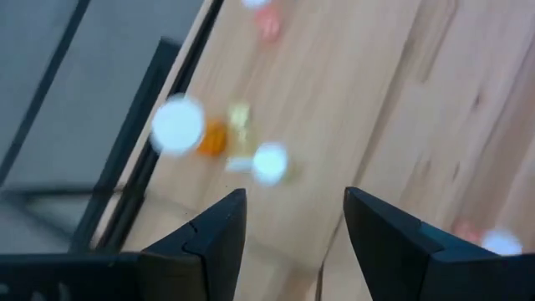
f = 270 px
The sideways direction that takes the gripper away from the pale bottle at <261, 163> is right.
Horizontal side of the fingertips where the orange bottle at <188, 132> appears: left
